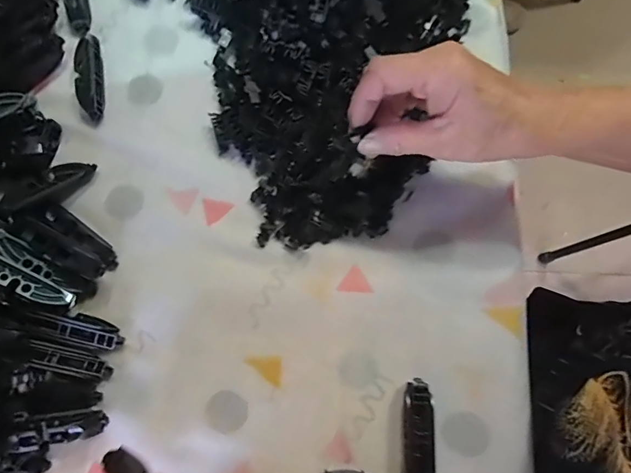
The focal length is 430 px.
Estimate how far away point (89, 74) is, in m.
0.370
